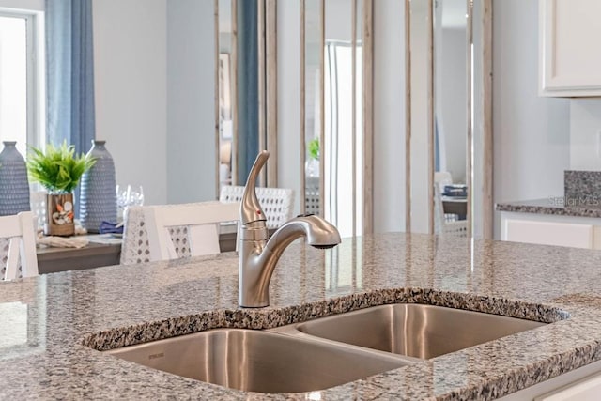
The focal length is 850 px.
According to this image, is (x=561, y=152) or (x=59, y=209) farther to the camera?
(x=561, y=152)

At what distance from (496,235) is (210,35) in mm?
2658

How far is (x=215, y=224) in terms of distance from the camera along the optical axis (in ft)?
8.64

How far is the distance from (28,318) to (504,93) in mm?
3451

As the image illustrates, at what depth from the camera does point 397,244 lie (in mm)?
2422

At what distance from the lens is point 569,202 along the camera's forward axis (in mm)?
3965

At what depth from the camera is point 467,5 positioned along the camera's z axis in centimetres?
445

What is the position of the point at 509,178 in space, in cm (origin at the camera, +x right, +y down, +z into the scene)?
(110, -11, 447)

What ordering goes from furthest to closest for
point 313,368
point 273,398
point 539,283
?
point 539,283
point 313,368
point 273,398

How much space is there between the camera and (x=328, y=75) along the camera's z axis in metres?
5.17

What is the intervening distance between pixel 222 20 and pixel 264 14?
1.32 feet

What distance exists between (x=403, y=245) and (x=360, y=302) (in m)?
0.74

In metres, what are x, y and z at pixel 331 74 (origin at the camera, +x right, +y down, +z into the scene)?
(0.19, -0.77, 5.15)

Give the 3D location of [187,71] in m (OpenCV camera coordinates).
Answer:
(-0.84, -0.96, 6.31)

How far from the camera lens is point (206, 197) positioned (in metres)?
6.12

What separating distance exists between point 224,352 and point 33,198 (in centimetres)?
319

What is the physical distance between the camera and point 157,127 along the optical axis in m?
6.52

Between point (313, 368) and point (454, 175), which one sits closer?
point (313, 368)

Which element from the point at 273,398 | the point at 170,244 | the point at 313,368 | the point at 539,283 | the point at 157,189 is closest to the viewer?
the point at 273,398

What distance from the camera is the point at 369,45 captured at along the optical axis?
16.3ft

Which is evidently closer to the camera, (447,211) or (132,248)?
(132,248)

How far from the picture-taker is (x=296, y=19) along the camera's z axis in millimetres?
5434

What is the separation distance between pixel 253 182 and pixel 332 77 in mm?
3677
